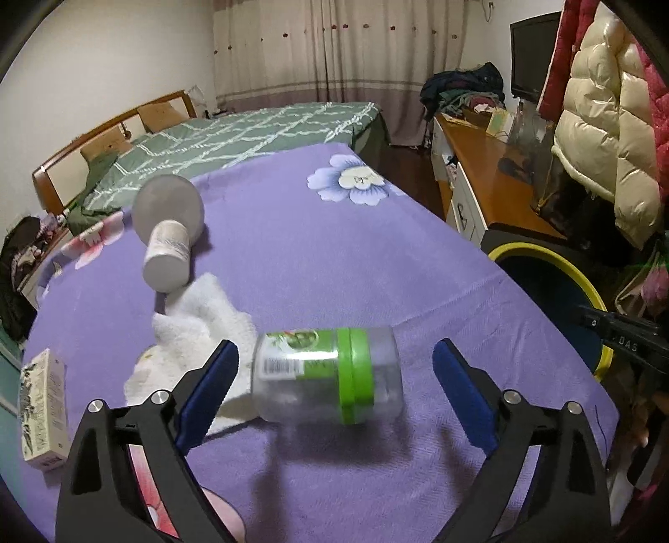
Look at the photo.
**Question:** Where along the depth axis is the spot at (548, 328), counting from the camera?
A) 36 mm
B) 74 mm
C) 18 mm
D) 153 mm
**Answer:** D

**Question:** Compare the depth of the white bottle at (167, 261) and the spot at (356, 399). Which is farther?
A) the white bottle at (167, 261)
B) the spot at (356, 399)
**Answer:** A

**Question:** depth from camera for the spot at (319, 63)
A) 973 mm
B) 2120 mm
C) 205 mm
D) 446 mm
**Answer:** B

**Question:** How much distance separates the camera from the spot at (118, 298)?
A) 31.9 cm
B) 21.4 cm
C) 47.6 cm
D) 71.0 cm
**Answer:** B

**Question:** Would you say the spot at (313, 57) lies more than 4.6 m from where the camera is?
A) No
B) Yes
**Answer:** A

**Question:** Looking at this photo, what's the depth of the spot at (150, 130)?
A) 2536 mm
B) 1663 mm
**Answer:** B

